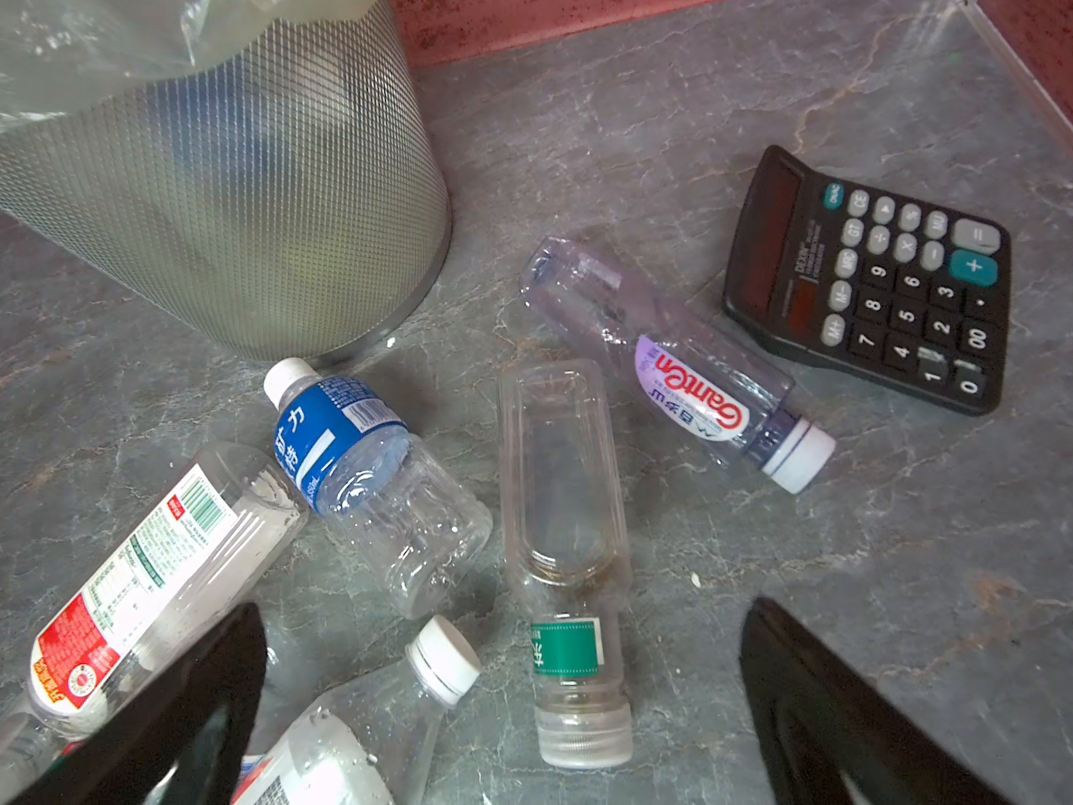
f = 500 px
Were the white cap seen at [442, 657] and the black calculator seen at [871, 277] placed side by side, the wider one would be the black calculator.
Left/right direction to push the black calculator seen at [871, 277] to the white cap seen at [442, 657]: left.
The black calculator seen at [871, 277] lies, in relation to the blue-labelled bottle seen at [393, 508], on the right side of it in the image.
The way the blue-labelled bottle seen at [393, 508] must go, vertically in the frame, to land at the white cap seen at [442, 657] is down.
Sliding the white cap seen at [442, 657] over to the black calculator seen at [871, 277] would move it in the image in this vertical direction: up.
